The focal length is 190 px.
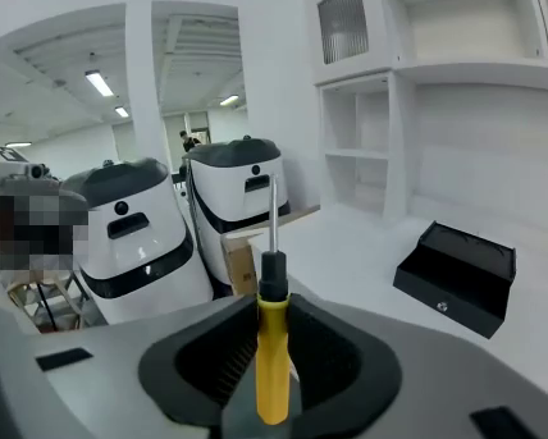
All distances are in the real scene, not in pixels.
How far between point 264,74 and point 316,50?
2.897 feet

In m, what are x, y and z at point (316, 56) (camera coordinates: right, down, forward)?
(0.152, -0.572, 0.544)

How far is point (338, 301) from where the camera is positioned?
0.383 meters

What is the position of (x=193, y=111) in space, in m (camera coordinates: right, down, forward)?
(-1.679, -2.225, 3.517)

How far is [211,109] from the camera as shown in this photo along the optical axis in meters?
3.632

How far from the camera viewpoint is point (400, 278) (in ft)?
1.205

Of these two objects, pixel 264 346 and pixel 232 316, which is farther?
pixel 264 346

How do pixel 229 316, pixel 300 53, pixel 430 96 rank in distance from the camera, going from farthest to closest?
pixel 300 53
pixel 430 96
pixel 229 316

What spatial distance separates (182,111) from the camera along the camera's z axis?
3.431 metres

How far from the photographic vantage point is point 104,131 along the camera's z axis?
329.3 centimetres

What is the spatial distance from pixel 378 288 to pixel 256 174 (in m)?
0.797

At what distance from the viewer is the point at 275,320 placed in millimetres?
105

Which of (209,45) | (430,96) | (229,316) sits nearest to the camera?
(229,316)

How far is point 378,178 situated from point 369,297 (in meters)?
0.586

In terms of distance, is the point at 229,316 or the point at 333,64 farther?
the point at 333,64

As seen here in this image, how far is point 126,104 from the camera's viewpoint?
3.204 meters

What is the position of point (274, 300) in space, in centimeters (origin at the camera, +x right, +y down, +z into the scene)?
(0.0, 4.6, 10.5)

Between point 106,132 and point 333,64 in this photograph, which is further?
point 106,132

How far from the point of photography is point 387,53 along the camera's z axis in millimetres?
366

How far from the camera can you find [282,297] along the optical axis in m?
0.106

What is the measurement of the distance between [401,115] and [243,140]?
74.4 centimetres

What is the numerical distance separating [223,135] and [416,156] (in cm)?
396.8

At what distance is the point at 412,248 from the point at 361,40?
660 mm
